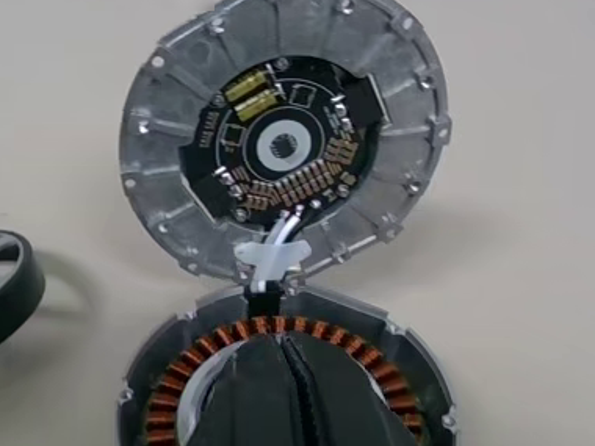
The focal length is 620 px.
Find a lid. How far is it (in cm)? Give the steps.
Position in the image: (293, 102)
Endpoints: (131, 205), (435, 53)
Span in the image = sqrt((435 - 131)^2 + (205 - 53)^2) = 340 px
Actual span: about 8.9 cm
Depth = focal length * actual span / span in the image = 620 * 8.9 / 340 = 16.2 cm
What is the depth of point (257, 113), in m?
0.166
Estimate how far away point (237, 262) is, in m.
0.188
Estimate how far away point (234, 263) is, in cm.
18.8
